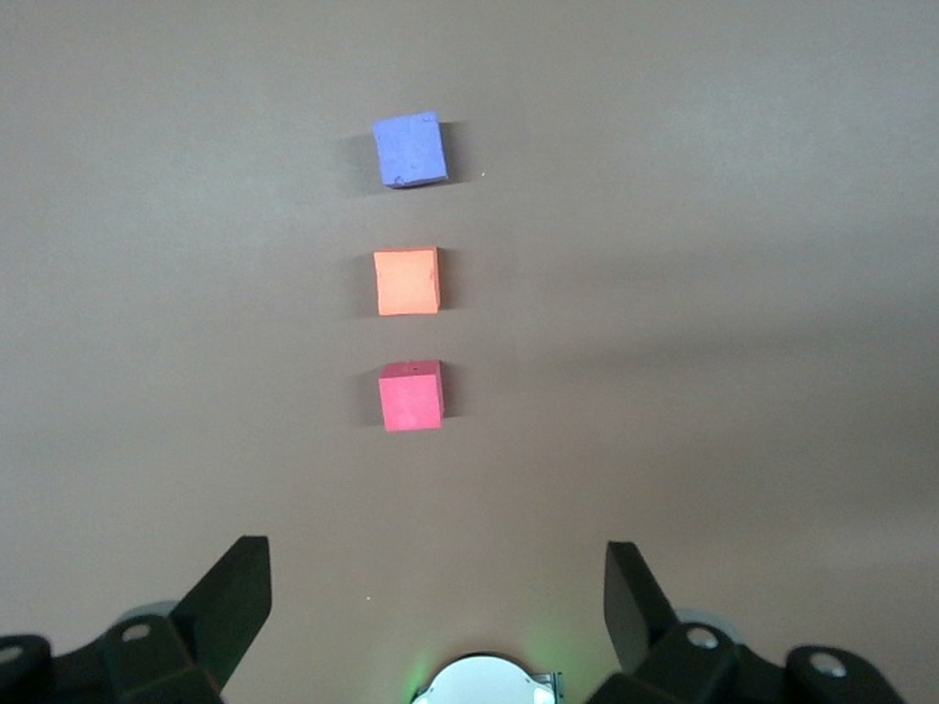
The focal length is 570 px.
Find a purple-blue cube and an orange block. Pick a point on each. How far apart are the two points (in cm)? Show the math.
Purple-blue cube: at (411, 150), depth ≈ 53.5 cm
Orange block: at (408, 280), depth ≈ 56.3 cm
Offset across the image ≈ 12.0 cm
Depth offset = 56.3 − 53.5 = 2.8 cm
Distance = √(offset across the image² + depth offset²) = √(12.0² + 2.8²) = 12.3 cm
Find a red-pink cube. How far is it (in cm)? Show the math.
Location: (411, 396)
Edge pixels: (408, 361), (414, 430)
Size in the image = √((414 − 408)² + (430 − 361)²) = 69 px
Real size ≈ 7.6 cm
Distance from the camera = focal length × real size / size in the image = 570 × 7.6 / 69 = 62.8 cm
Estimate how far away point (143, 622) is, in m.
0.105
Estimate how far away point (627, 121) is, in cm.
58.5
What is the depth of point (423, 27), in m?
0.562
